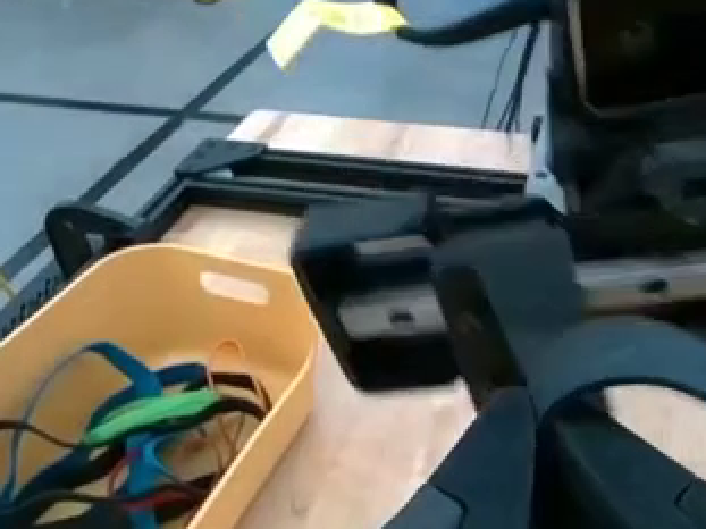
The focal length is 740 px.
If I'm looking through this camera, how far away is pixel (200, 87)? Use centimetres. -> It's about 294.5 centimetres away.
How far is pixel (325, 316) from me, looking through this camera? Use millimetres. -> Looks like 178 millimetres.
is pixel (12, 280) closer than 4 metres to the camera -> yes
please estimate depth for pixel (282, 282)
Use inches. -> About 16.5 inches from the camera.
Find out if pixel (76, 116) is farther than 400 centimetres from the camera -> no
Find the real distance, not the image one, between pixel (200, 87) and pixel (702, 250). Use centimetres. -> 294.2 centimetres or so.
